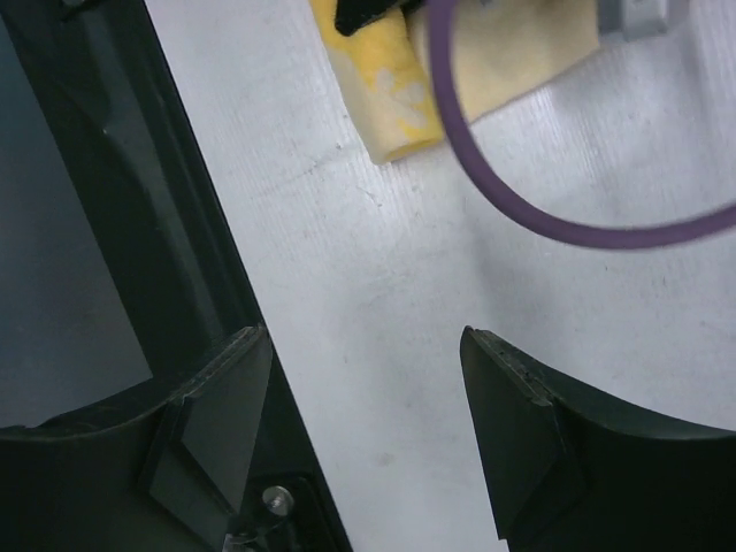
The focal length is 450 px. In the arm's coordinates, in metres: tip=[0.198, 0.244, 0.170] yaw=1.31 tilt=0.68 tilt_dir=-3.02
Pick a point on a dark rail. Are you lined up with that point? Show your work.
Dark rail: pixel (151, 230)
Going straight down, the gripper lands at: (433, 245)
Offset right in the picture ≈ -0.238 m
Offset up in the picture ≈ -0.004 m
Picture right, in the arm's axes = (cos(yaw), sin(yaw)) = (cos(1.31), sin(1.31)) = (0.258, 0.966)
Picture up, in the arm's axes = (-sin(yaw), cos(yaw)) = (-0.966, 0.258)
Move = offset right × picture right + offset up × picture up = -0.238 × (0.258, 0.966) + (-0.004) × (-0.966, 0.258) = (-0.058, -0.231) m
Target = tip + move = (0.198, 0.244) + (-0.058, -0.231) = (0.140, 0.013) m
Distance to move = √((-0.058)² + (-0.231)²) = 0.238 m
Lined up (within 0.02 m)? 0.238 ≥ 0.02, so no
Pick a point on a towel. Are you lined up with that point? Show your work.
Towel: pixel (400, 113)
Going straight down, the gripper lands at: (433, 245)
Offset right in the picture ≈ -0.017 m
Offset up in the picture ≈ 0.081 m
Picture right, in the arm's axes = (cos(yaw), sin(yaw)) = (cos(1.31), sin(1.31)) = (0.258, 0.966)
Picture up, in the arm's axes = (-sin(yaw), cos(yaw)) = (-0.966, 0.258)
Move = offset right × picture right + offset up × picture up = -0.017 × (0.258, 0.966) + 0.081 × (-0.966, 0.258) = (-0.083, 0.004) m
Target = tip + move = (0.198, 0.244) + (-0.083, 0.004) = (0.115, 0.248) m
Distance to move = √((-0.083)² + 0.004²) = 0.083 m
Lined up (within 0.02 m)? 0.083 ≥ 0.02, so no
